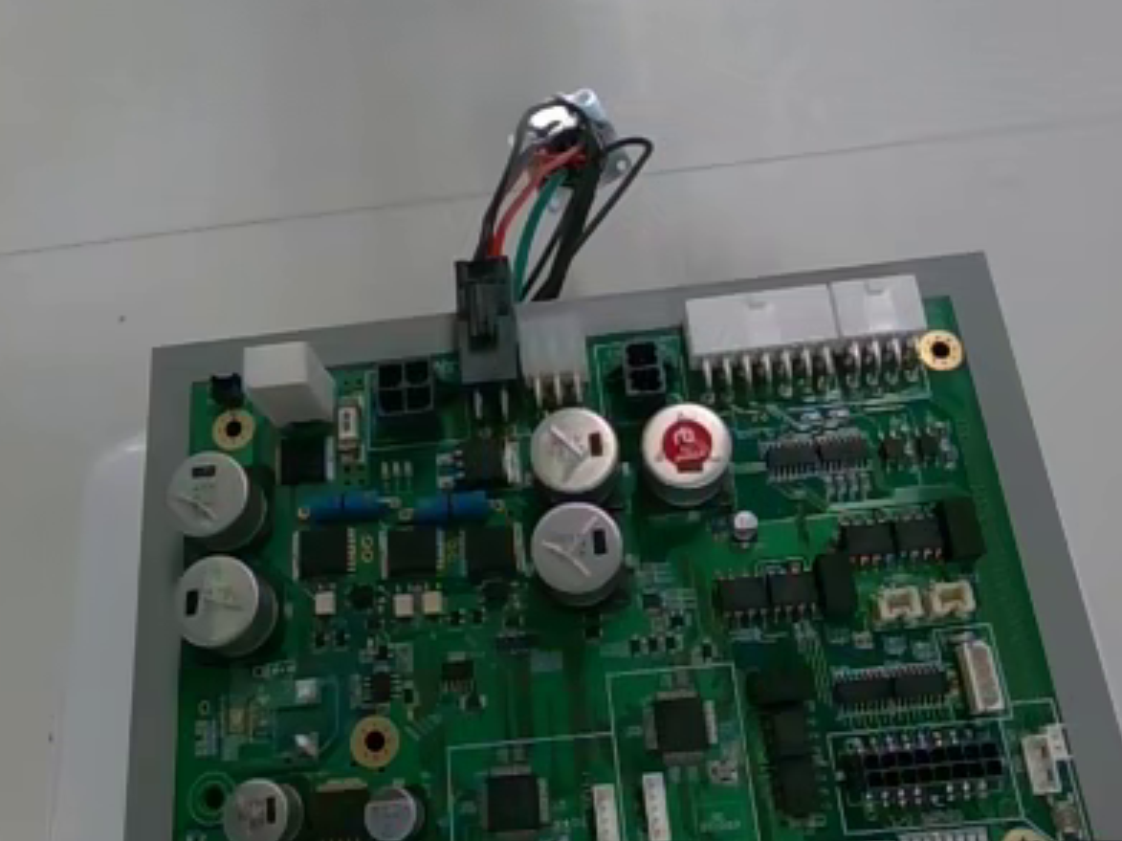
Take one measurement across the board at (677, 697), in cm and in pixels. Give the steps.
Real span ≈ 17.5 cm
Endpoints: (179, 734), (1049, 671)
Span in pixels = √((1049 − 179)² + (734 − 671)²) = 872 px
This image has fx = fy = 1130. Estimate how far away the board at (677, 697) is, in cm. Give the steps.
Distance from the camera = focal length × real span / span in pixels = 1130 × 17.5 / 872 = 22.7 cm
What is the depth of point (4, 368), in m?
0.43
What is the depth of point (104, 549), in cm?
39.1
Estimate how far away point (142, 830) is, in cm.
22.5
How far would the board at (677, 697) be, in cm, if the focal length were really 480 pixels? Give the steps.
Distance from the camera = focal length × real span / span in pixels = 480 × 17.5 / 872 = 9.6 cm
